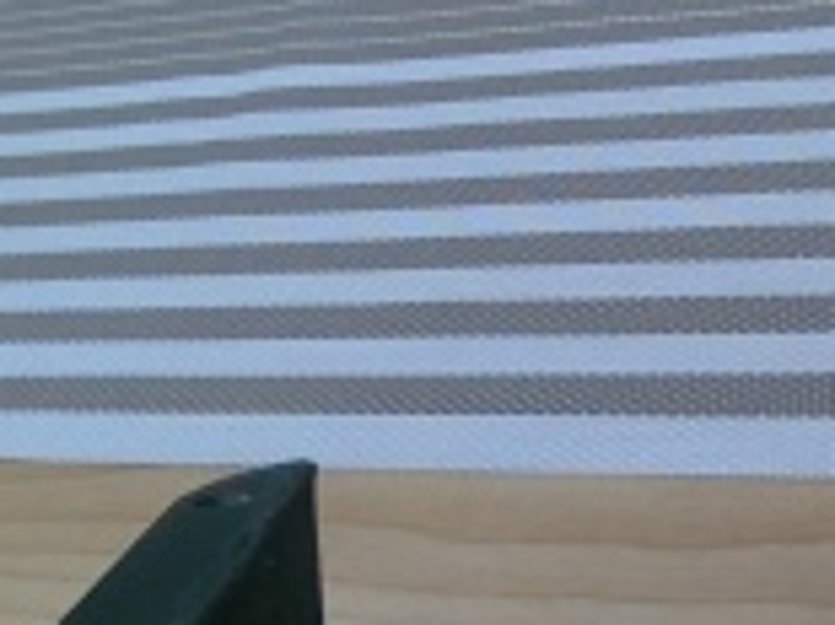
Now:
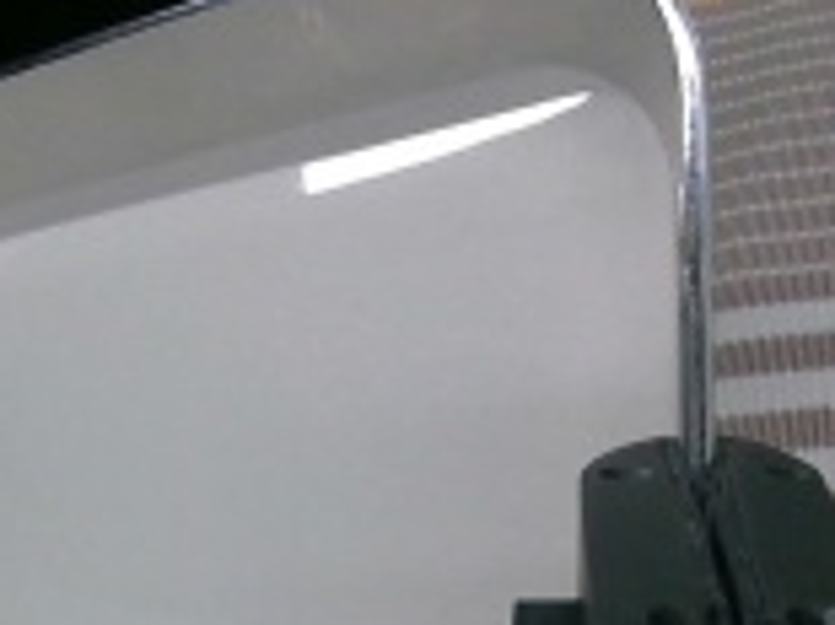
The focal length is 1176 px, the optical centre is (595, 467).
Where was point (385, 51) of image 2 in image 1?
out of view
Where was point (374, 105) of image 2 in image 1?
out of view
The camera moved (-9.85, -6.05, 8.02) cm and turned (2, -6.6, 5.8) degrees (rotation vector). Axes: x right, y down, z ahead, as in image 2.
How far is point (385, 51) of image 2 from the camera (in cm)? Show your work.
In image 1: out of view, so can't triangulate
Estimated depth ≈ 15.1 cm
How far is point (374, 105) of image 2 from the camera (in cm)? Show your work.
In image 1: out of view, so can't triangulate
Estimated depth ≈ 16.1 cm
